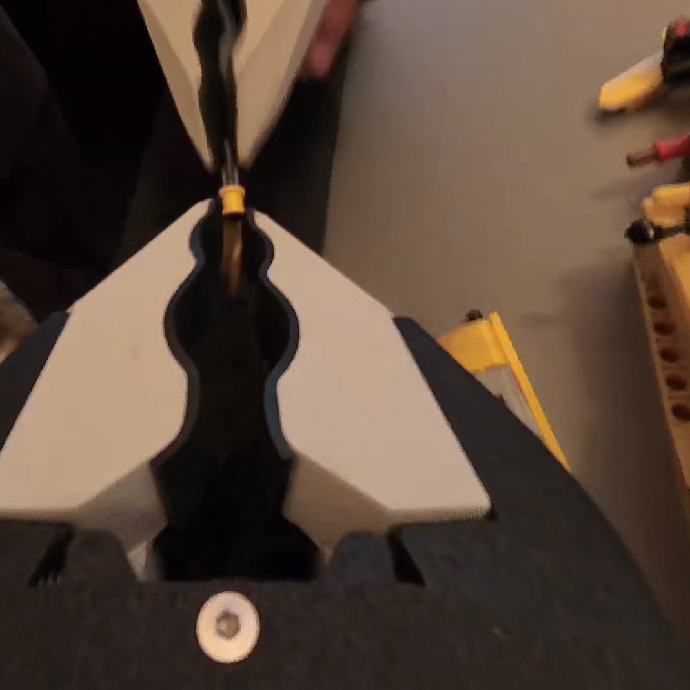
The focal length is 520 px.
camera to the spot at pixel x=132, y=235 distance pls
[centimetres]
22.8cm
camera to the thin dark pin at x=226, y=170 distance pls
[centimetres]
13.9cm
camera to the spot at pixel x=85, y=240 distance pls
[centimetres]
27.9cm
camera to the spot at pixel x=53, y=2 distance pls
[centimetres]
29.2cm
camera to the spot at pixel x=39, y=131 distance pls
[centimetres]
25.2cm
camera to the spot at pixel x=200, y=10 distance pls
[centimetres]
13.3cm
